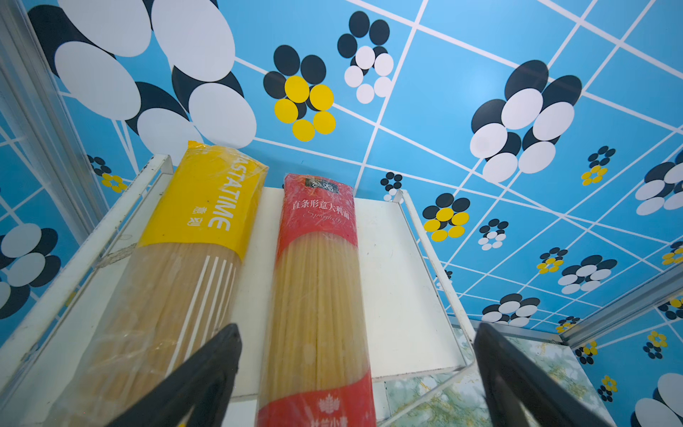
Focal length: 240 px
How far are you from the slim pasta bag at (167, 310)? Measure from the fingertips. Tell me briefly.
About 11.7 cm straight-line.

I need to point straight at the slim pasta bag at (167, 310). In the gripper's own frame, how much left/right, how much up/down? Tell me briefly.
Move 10.8 cm left and 2.8 cm down.

